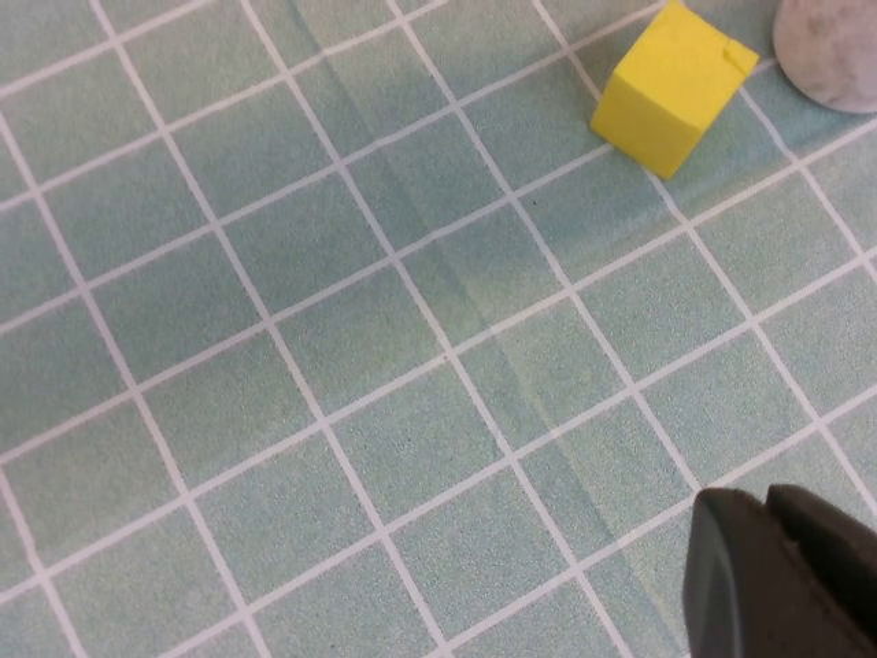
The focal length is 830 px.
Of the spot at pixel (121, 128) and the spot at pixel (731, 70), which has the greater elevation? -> spot at pixel (731, 70)
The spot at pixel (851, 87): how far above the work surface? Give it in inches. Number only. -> 0.7
